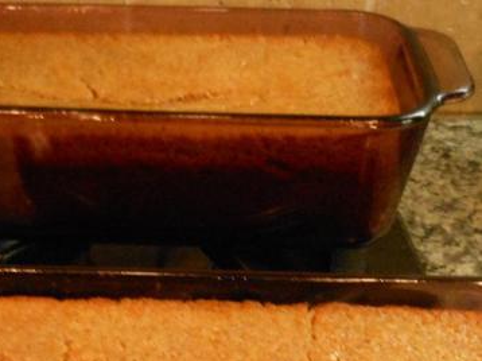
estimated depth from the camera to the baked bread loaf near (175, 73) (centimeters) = 58.3
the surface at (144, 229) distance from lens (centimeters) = 54.5
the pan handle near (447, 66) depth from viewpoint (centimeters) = 54.3
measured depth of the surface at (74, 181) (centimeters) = 52.8
